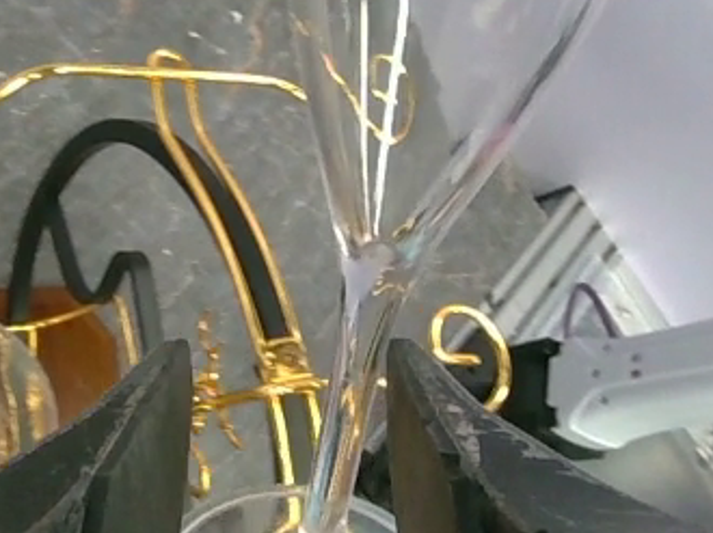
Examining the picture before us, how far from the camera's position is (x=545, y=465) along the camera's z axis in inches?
3.63

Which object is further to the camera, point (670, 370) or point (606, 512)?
point (670, 370)

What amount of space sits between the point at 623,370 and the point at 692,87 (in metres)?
0.336

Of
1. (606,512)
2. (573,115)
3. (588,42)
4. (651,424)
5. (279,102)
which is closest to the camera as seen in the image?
(606,512)

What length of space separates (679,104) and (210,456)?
0.512 meters

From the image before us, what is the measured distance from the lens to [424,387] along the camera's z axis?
11.8cm

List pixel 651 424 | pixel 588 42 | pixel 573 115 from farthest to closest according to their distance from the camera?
pixel 573 115
pixel 588 42
pixel 651 424

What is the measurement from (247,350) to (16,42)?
0.263 m

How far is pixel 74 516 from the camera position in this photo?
76 millimetres

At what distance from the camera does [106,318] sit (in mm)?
534

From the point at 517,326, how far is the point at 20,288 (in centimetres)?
46.7

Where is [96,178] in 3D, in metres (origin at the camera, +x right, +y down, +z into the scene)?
(-0.176, -0.060, 0.556)

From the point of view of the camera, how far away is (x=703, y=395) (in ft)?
1.600

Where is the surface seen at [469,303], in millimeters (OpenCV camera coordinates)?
(98, 32, 749)

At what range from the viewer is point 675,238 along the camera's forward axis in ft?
2.819

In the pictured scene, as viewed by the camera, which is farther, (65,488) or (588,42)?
(588,42)

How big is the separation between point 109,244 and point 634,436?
360mm

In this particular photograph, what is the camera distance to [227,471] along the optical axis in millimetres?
565

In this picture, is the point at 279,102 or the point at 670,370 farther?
the point at 279,102

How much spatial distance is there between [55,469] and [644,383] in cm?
47.5

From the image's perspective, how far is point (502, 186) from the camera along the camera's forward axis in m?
0.816

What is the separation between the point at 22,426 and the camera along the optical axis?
0.746 feet

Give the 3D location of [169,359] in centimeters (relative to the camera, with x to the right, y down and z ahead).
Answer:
(-2.9, 1.4, 13.0)
